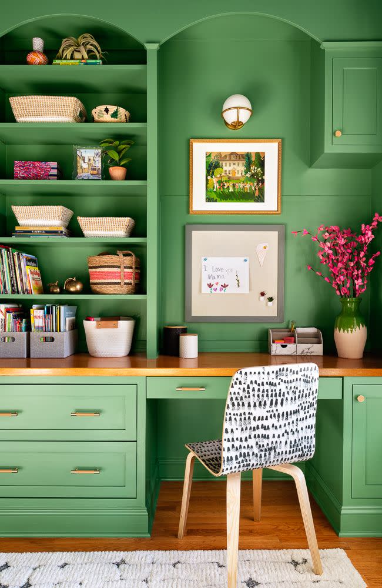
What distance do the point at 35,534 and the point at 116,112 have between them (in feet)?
7.32

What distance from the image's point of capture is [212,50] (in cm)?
248

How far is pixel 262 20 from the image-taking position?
2.30 m

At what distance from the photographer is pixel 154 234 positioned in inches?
84.0

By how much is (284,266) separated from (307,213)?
0.37 meters

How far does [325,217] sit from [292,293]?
52 centimetres

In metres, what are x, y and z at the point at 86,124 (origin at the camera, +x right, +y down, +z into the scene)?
(-0.56, -0.92, 2.13)

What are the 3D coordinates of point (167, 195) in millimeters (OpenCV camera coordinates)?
(-147, -624, 2504)

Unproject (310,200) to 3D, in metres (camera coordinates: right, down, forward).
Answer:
(0.76, -0.59, 2.50)

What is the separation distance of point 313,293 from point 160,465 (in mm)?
1484

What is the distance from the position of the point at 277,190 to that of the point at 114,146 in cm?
102

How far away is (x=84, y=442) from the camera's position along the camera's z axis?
1.93m

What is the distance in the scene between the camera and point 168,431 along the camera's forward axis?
100 inches

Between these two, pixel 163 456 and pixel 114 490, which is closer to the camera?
pixel 114 490

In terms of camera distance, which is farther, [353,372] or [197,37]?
[197,37]

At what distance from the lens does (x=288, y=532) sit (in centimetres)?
199

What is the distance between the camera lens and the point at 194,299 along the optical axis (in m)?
2.50

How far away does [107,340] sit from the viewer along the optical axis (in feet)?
7.30

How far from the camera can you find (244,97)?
2.33 m

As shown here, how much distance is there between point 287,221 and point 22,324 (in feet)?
5.62

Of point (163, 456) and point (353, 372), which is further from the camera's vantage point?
point (163, 456)
